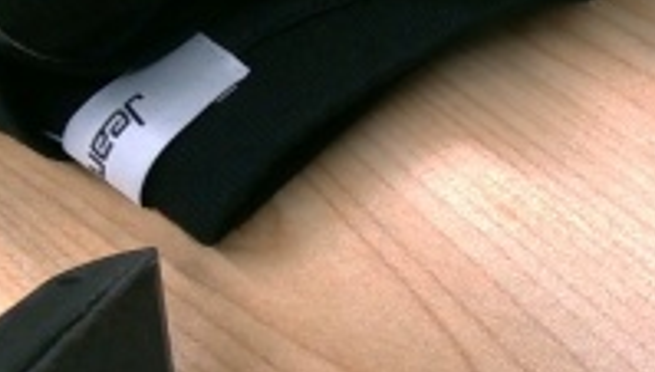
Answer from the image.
From the viewpoint of this photo, the white label located at (x=149, y=113) is 10 cm away.
The distance between the lens and the spot at pixel (x=77, y=34) is 9 cm.
The spot at pixel (x=258, y=182) has a depth from the camera of 10 cm.
